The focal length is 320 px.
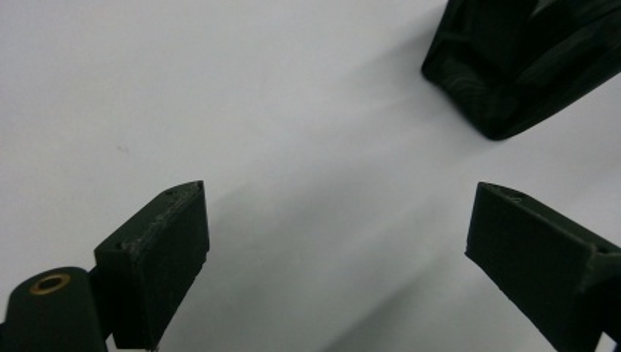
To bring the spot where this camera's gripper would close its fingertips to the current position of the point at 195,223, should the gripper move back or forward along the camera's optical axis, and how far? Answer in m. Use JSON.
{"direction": "back", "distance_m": 0.027}

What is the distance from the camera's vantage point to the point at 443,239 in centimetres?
13.1

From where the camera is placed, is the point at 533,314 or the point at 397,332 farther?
the point at 397,332

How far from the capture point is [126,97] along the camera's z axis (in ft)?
0.529

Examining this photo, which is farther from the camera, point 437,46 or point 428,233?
point 437,46

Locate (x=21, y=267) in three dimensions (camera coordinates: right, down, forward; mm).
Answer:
(-112, 35, 123)

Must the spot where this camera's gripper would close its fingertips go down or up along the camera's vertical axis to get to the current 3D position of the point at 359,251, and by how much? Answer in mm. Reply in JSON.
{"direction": "down", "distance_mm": 23}

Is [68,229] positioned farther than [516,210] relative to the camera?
Yes

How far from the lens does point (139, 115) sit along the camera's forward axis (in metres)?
0.156

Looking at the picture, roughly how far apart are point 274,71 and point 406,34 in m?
0.082

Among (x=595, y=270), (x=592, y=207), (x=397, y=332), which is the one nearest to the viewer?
(x=595, y=270)

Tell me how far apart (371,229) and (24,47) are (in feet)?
0.700

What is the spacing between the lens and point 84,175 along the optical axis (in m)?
0.141

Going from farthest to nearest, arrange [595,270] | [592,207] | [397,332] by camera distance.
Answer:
[592,207] > [397,332] > [595,270]

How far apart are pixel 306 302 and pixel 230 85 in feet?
0.371

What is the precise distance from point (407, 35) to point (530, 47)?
3.18 inches

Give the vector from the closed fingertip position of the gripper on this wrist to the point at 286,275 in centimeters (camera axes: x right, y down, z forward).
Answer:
(-1.9, 3.1, 1.0)

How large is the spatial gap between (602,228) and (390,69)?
0.121 m

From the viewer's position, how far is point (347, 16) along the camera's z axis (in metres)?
0.195

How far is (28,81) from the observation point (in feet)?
0.542

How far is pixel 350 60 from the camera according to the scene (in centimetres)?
17.6

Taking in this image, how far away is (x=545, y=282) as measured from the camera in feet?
0.232

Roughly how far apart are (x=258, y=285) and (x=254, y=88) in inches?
3.86

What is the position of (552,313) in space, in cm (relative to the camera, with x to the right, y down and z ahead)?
(5.3, 3.0, 6.9)

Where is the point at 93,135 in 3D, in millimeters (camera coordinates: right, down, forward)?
(-104, -19, 150)

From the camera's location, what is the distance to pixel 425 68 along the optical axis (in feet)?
0.548

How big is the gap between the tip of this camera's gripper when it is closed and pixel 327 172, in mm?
32
